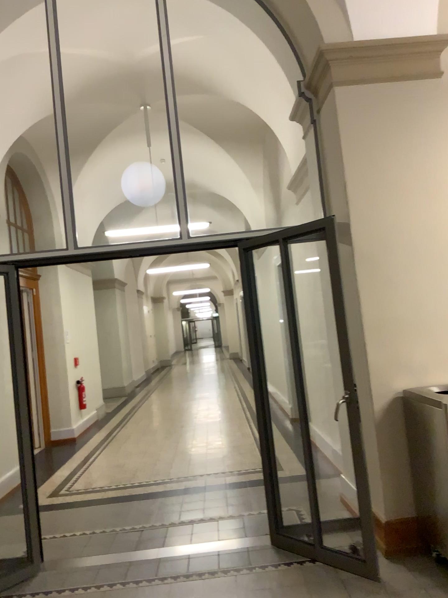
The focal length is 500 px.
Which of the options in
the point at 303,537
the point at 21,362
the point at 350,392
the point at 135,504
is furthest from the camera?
the point at 135,504

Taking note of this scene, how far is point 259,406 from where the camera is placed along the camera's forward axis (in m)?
3.56

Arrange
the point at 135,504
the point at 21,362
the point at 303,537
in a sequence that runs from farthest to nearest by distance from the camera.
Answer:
the point at 135,504, the point at 21,362, the point at 303,537

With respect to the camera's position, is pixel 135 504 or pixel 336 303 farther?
pixel 135 504

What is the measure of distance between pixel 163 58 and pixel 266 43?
3.09ft

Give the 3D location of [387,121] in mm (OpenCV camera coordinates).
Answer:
(1078, -1169, 3272)

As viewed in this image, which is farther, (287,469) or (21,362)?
(287,469)

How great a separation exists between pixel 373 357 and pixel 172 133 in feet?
7.05

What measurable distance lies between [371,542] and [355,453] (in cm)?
55

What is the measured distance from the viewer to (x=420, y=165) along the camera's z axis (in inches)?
128

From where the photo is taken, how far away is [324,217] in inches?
120

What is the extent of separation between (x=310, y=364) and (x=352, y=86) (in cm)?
213

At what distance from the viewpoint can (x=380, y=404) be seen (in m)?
3.17

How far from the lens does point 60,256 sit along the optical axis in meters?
3.65

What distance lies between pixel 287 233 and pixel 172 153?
3.79ft

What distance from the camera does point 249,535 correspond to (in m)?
3.60

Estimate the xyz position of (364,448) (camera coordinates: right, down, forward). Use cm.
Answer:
(89, 95, 317)

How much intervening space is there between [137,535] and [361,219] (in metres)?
2.82

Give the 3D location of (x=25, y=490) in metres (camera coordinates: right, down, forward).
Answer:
(-1.37, 1.32, 3.45)

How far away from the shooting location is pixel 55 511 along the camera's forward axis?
439cm

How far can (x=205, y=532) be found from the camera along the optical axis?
3703mm

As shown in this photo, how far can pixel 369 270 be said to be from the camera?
3.21 m

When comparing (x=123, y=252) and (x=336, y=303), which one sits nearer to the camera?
(x=336, y=303)
